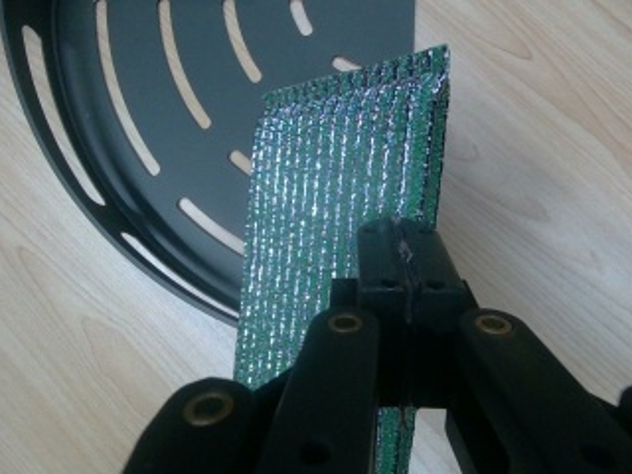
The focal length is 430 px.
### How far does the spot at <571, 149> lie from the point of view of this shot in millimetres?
about 225mm

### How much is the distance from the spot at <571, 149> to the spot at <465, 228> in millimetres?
about 73mm

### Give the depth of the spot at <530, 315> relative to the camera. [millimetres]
about 221mm

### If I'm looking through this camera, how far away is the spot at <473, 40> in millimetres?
about 238mm

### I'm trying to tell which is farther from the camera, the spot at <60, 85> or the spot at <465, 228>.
the spot at <60, 85>

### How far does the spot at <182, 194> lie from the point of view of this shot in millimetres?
about 255mm

